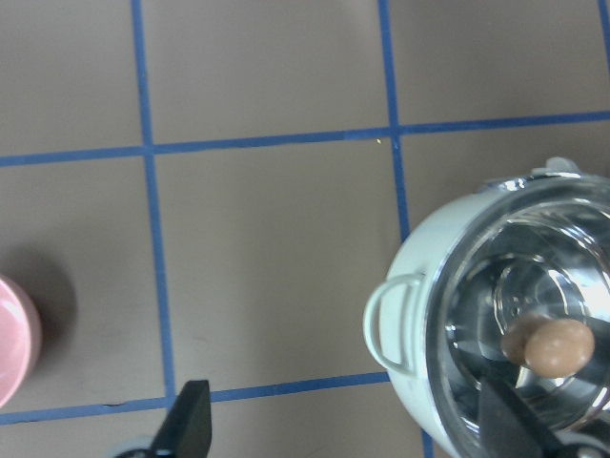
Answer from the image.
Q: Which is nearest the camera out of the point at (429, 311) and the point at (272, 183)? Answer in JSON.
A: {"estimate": "point at (429, 311)"}
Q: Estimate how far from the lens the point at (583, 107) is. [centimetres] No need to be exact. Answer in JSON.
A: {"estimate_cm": 45}
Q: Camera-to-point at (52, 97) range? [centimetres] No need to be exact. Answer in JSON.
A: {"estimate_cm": 42}
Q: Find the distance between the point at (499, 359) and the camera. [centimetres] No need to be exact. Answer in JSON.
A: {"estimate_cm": 39}
